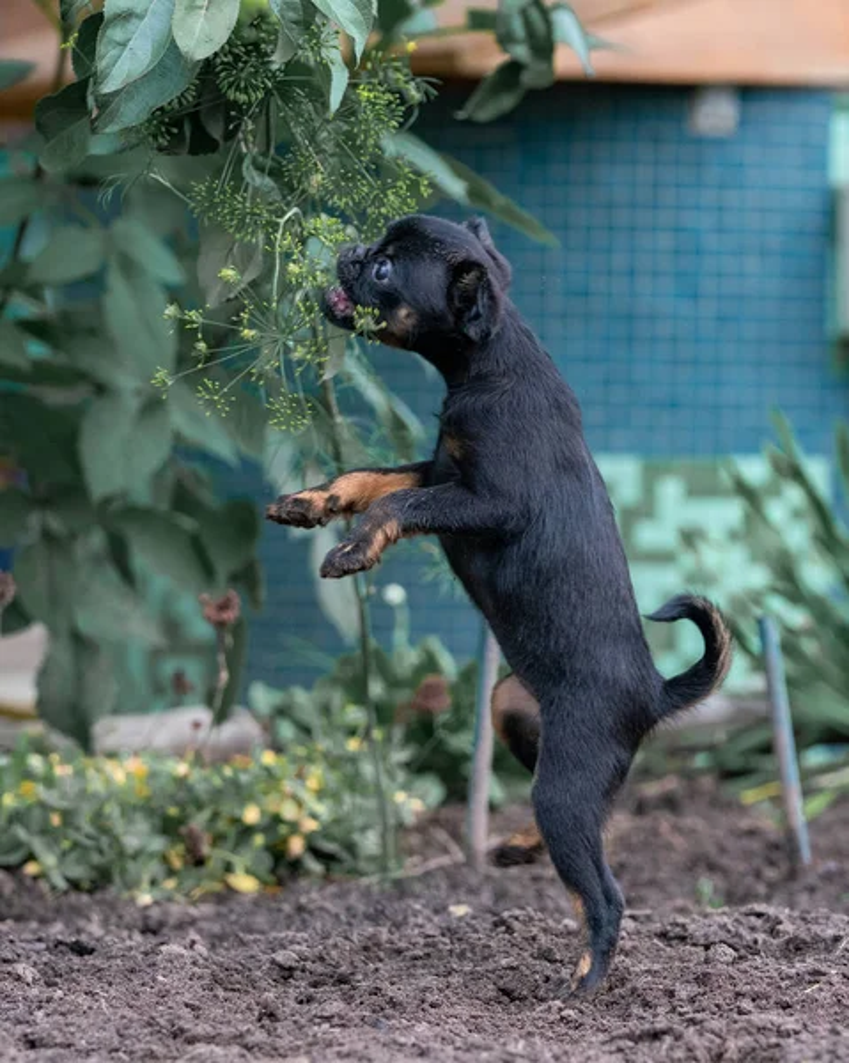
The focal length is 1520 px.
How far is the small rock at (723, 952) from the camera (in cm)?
317.8
